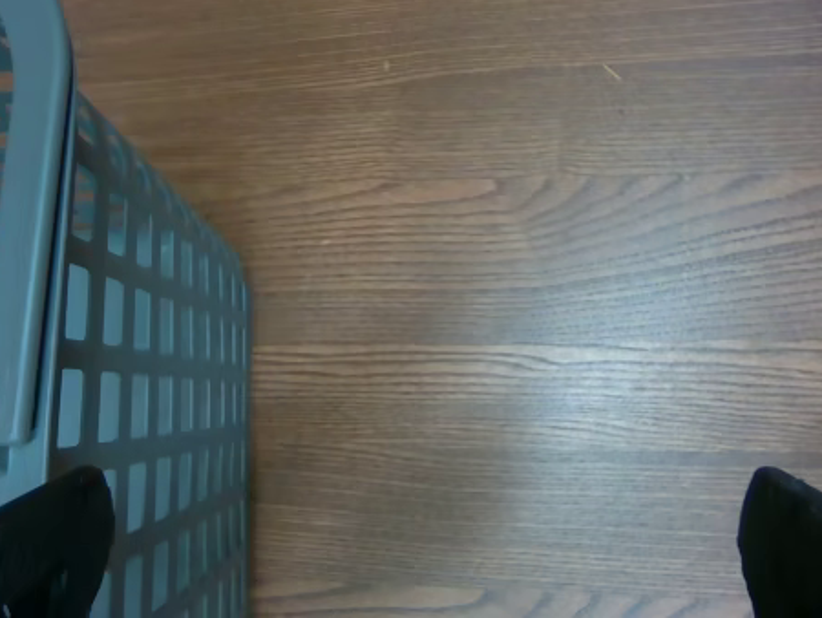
Are the gripper fingertips closer than 200 millimetres to the grey basket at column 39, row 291?
A: Yes
B: No
A
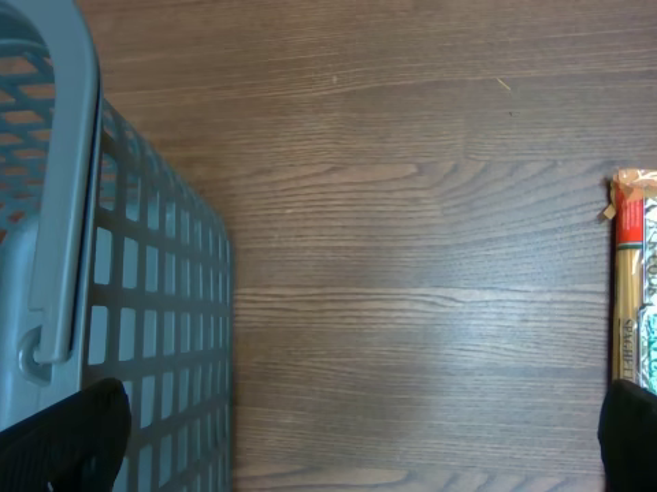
Are the gripper fingertips closer than 200 millimetres to the grey slatted basket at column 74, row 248?
A: Yes
B: No
A
